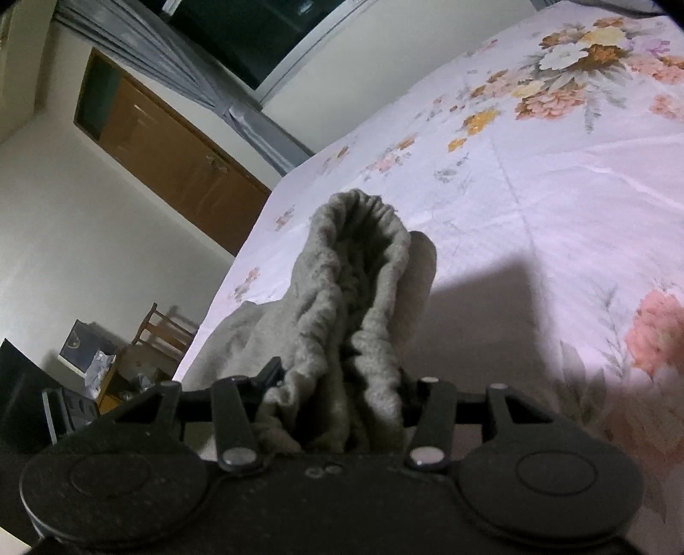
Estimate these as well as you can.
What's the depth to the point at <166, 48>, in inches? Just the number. 47.3
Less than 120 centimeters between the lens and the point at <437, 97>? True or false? true
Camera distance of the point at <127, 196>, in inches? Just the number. 86.2
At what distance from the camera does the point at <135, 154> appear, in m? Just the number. 2.009
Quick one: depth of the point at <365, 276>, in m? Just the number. 0.143
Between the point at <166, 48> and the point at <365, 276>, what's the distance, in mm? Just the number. 1993
